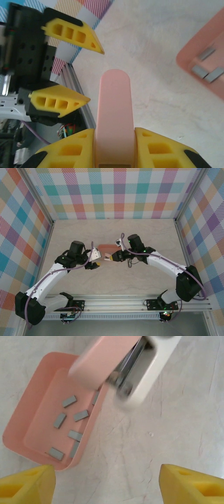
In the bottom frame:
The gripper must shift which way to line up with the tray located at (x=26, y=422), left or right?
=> left
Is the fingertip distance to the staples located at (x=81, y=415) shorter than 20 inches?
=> Yep.
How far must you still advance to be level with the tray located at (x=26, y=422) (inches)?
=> 7.7
